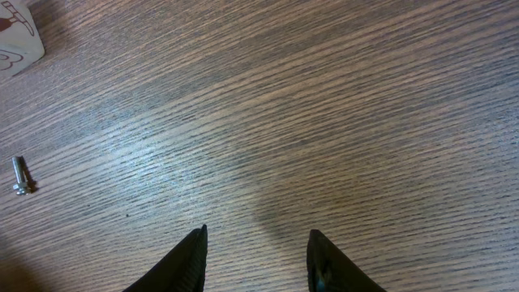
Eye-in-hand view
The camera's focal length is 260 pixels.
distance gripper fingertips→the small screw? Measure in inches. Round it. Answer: roughly 6 inches
